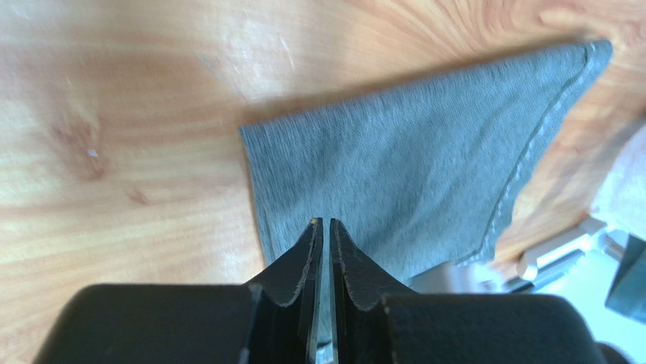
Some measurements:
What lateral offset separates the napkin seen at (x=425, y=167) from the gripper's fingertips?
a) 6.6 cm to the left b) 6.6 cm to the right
b) 6.6 cm to the right

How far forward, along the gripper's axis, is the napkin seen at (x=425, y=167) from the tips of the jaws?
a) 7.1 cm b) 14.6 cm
a) 7.1 cm

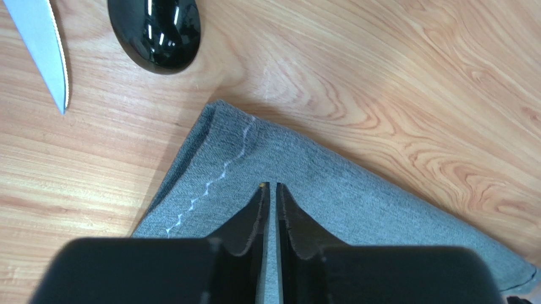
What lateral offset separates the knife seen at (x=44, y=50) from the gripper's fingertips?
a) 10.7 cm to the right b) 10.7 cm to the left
b) 10.7 cm to the left

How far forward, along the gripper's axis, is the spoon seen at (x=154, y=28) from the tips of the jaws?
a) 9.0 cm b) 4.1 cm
b) 4.1 cm

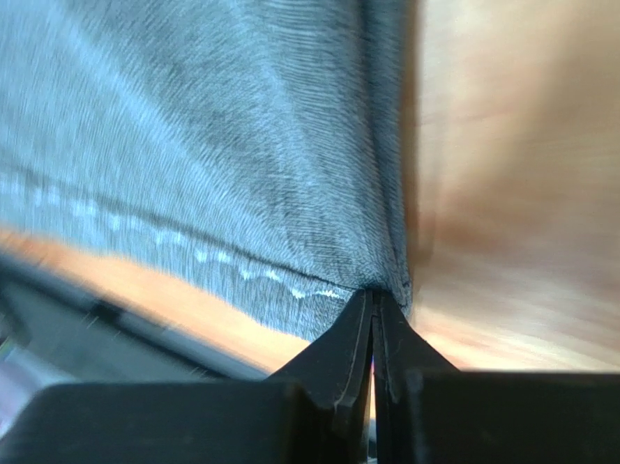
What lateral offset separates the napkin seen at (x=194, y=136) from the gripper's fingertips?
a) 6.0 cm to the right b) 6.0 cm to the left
b) 6.0 cm to the left

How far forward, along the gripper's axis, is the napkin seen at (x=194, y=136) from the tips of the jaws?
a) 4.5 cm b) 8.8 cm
a) 4.5 cm

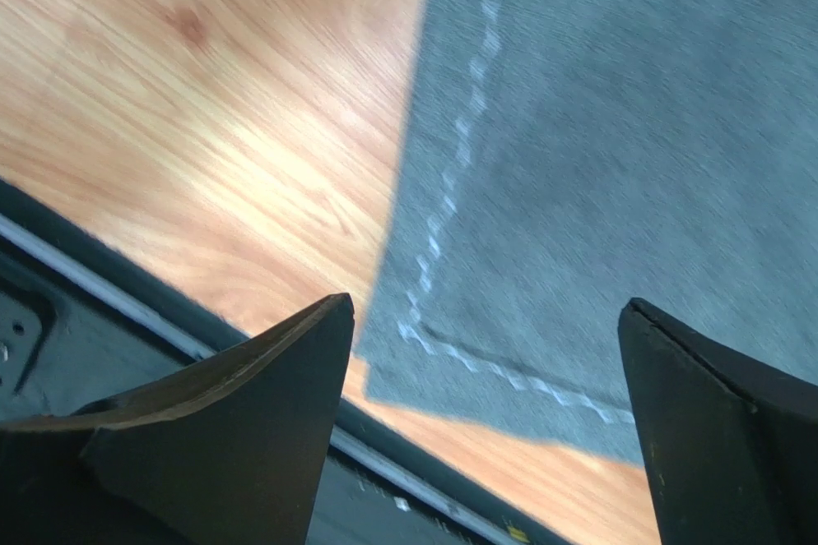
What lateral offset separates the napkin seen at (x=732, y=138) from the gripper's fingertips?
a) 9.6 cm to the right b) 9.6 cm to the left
a) 9.6 cm to the right

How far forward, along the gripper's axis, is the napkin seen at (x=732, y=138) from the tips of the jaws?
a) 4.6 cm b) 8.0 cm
b) 8.0 cm

